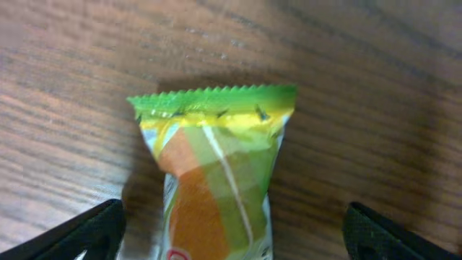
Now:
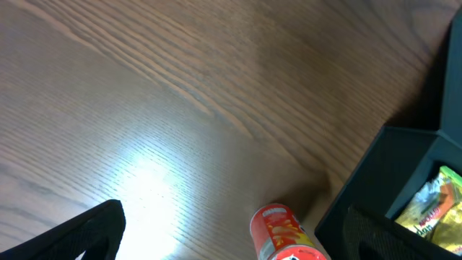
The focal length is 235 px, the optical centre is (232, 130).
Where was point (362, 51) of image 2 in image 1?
[313, 97]
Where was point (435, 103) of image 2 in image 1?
out of view
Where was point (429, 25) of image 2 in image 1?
out of view
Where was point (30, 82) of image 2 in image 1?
out of view
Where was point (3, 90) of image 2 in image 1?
out of view
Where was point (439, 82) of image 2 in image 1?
out of view
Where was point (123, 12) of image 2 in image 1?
out of view
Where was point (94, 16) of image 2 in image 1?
out of view
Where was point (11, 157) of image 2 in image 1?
out of view
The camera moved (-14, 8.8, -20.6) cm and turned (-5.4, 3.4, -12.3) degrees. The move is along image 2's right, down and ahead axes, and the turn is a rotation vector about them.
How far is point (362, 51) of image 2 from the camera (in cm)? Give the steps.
In image 1: (313, 97)
Lens distortion: small
Without the rotation = (313, 97) rotated by (5.4, -3.4, 12.3) degrees = (306, 92)
Parallax in x = 306 - 362 = -56 px
Pixels from centre = 306 - 232 = 74 px
Depth = (focal length · move right - pixels from centre · move ahead) / parallax = (235 · (-14) - 74 · (-20.6)) / (-56) = (-3290 - (-1524.4)) / (-56) = -1765.6 / (-56) = 31.5 cm
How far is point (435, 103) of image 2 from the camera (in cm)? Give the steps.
In image 1: out of view, so can't triangulate
Estimated depth ≈ 32.1 cm
